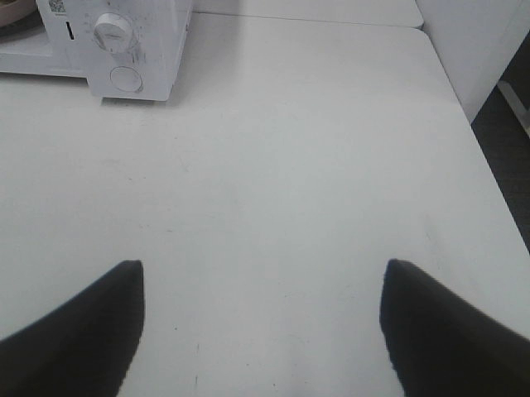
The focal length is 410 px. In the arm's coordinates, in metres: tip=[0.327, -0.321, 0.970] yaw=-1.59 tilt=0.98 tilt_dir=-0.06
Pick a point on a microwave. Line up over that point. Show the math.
Microwave: at (120, 45)
Spot straight below the gripper: below the image
Offset right in the image ≈ -0.134 m
Offset up in the image ≈ 0.321 m
Image right, in the arm's axes = (cos(yaw), sin(yaw)) = (cos(-1.59), sin(-1.59)) = (-0.019, -1.000)
Image up, in the arm's axes = (-sin(yaw), cos(yaw)) = (1.000, -0.019)
Move = offset right × image right + offset up × image up = -0.134 × (-0.019, -1.000) + 0.321 × (1.000, -0.019) = (0.324, 0.128) m
Goal = tip + move = (0.327, -0.321) + (0.324, 0.128) = (0.651, -0.193) m
Distance to move = √(0.324² + 0.128²) = 0.348 m
Lined up to begin with (within 0.02 m)? 0.348 ≥ 0.02, so no
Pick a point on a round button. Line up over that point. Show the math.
Round button: at (126, 78)
Spot straight below the gripper: below the image
Offset right in the image ≈ -0.140 m
Offset up in the image ≈ 0.332 m
Image right, in the arm's axes = (cos(yaw), sin(yaw)) = (cos(-1.59), sin(-1.59)) = (-0.019, -1.000)
Image up, in the arm's axes = (-sin(yaw), cos(yaw)) = (1.000, -0.019)
Move = offset right × image right + offset up × image up = -0.140 × (-0.019, -1.000) + 0.332 × (1.000, -0.019) = (0.335, 0.134) m
Goal = tip + move = (0.327, -0.321) + (0.335, 0.134) = (0.662, -0.187) m
Distance to move = √(0.335² + 0.134²) = 0.361 m
Lined up to begin with (within 0.02 m)? 0.361 ≥ 0.02, so no
